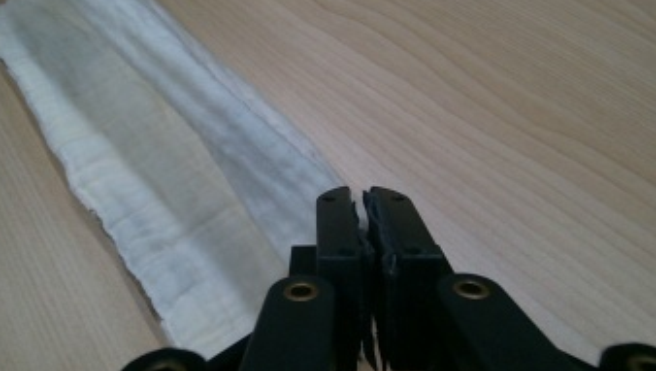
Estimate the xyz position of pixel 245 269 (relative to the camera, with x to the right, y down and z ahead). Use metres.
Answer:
(-0.031, 0.032, 0.160)

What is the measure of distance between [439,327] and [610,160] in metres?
0.16

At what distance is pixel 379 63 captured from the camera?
22.1 cm

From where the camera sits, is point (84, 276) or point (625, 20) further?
point (625, 20)

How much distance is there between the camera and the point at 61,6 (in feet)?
0.82

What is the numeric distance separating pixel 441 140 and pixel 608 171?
7.1cm

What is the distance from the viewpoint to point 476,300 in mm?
66

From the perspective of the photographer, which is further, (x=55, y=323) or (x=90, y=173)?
(x=90, y=173)

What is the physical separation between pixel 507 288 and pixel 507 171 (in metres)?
0.05

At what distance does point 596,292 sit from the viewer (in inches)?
6.05

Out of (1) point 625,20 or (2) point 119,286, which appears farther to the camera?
(1) point 625,20

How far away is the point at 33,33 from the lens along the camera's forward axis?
0.24 meters

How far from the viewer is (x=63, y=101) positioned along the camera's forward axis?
0.21 metres

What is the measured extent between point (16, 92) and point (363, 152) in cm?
18.6

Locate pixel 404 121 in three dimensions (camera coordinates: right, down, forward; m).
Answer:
(0.036, -0.030, 0.199)

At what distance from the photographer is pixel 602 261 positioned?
0.16 m

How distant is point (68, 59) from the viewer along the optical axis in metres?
0.23
